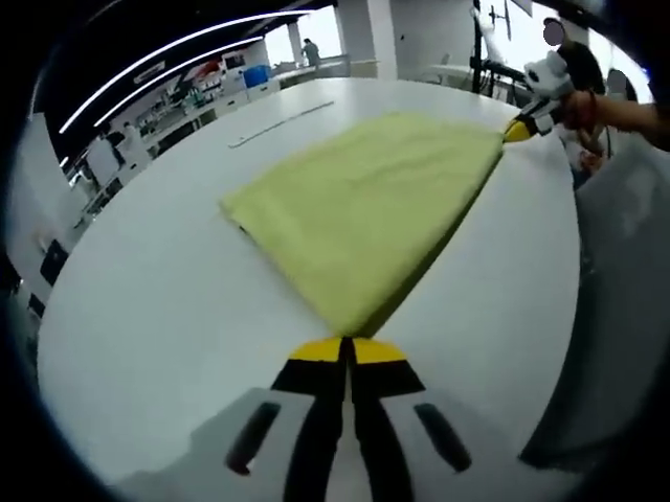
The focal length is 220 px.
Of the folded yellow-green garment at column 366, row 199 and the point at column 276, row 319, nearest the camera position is the point at column 276, row 319.
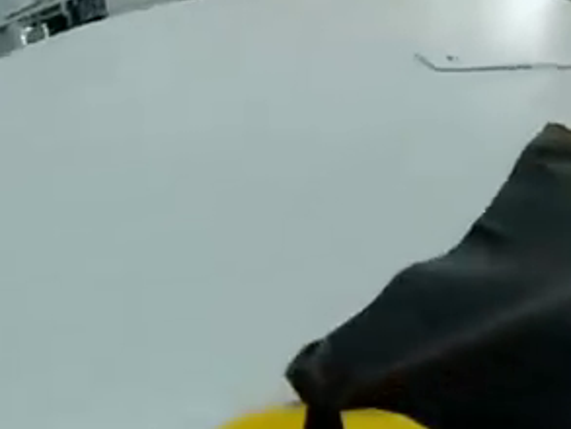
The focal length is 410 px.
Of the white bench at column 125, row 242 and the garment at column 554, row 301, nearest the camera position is the garment.
